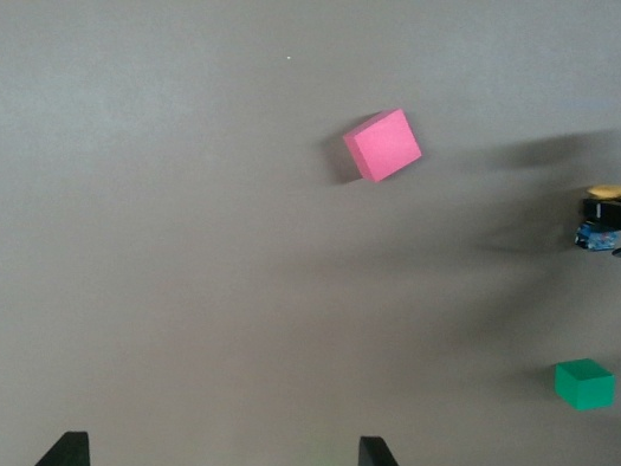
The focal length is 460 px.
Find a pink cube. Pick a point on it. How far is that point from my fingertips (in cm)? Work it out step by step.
Where the fingertips would meet: at (224, 462), depth ≈ 16.4 cm
Pink cube: at (382, 144), depth ≈ 51.2 cm
Forward = object depth − fingertip depth = 51.2 − 16.4 = 34.8 cm
Right of the fingertips ≈ 15.5 cm
Down from the fingertips ≈ -22.4 cm
Total distance = √(forward² + right² + down²) = √(34.8² + 15.5² + (-22.4)²) = 44.2 cm
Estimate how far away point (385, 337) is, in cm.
65.4
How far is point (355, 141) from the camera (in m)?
0.516
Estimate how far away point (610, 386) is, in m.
0.632
